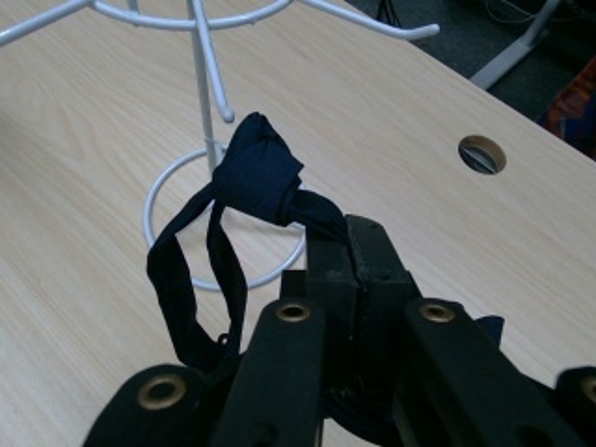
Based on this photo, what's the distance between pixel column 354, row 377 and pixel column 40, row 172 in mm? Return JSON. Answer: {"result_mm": 352}
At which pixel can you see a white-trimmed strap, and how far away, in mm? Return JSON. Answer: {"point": null, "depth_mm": null}
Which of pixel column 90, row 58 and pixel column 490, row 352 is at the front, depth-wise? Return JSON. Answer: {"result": "pixel column 490, row 352"}
